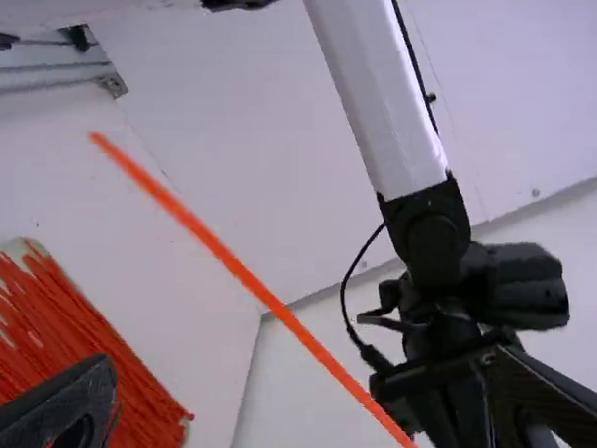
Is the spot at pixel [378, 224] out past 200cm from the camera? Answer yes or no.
No
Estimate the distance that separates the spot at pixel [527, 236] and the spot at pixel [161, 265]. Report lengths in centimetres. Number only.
75.4
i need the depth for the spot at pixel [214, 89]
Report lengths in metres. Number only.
0.788
